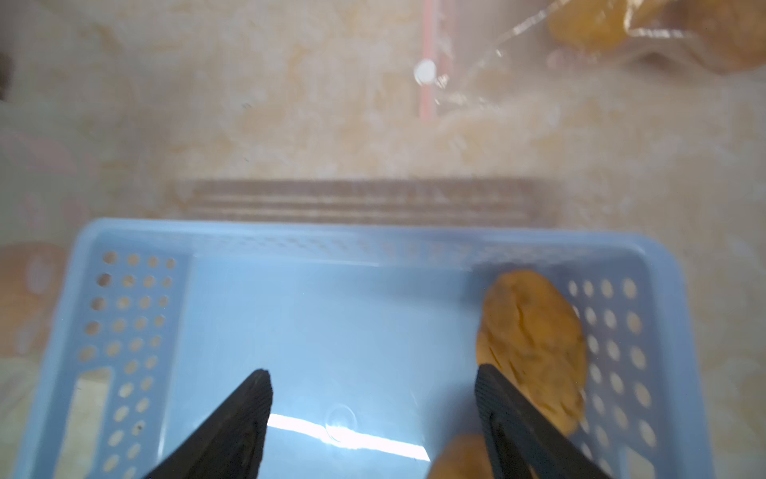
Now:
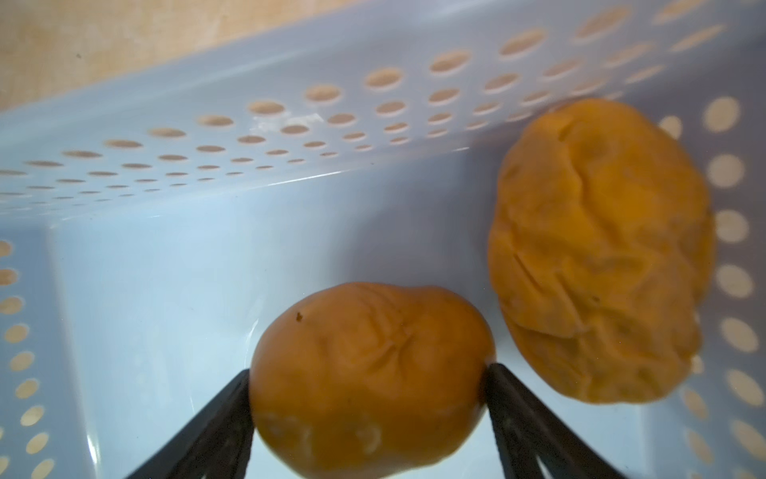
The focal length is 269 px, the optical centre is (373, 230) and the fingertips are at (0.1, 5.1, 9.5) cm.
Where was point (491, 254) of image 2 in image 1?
[477, 343]
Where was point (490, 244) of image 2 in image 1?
[476, 336]
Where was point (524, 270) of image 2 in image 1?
[493, 355]
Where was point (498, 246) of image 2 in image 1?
[481, 340]
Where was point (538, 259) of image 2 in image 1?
[500, 351]
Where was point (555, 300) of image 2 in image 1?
[507, 372]
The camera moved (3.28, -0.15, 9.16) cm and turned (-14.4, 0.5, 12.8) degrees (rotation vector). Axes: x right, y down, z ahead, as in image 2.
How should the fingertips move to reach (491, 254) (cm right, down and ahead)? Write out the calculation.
Match in image 1: (477, 343)
Lens distortion: small, but non-square pixels can throw off triangulation
Depth by eye ≈ 9.2 cm
Right of the camera = (x - centre x) · depth / focal length = (491 - 373) · 9.2 / 269 = 4.0 cm
Down from the camera = (y - centre y) · depth / focal length = (254 - 230) · 9.2 / 269 = 0.8 cm
From the fingertips = (right, down, depth) - fingertips = (4.0, 0.8, 9.2) - (0.1, 5.1, 9.5) = (3.9, -4.3, -0.3) cm
Between the fingers? no
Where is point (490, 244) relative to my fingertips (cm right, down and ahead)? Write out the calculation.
Match in image 1: (476, 336)
Lens distortion: small
Without the rotation = (476, 336) rotated by (14.4, -0.5, -12.8) degrees = (480, 241)
Disparity in x = 480 - 490 = -10 px
Pixels from centre = 480 - 373 = 107 px
Depth = (focal length · move right - pixels from centre · move ahead) / disparity = (269 · 3.28 - 107 · 9.16) / (-10) = (882.32 - 980.12) / (-10) = -97.8 / (-10) = 9.8 cm
Right of the camera = (x - centre x) · depth / focal length = (490 - 373) · 9.8 / 269 = 4.3 cm
Down from the camera = (y - centre y) · depth / focal length = (244 - 230) · 9.8 / 269 = 0.5 cm
From the fingertips = (right, down, depth) - fingertips = (4.3, 0.5, 9.8) - (0.1, 5.1, 9.5) = (4.2, -4.6, 0.3) cm
Between the fingers? no
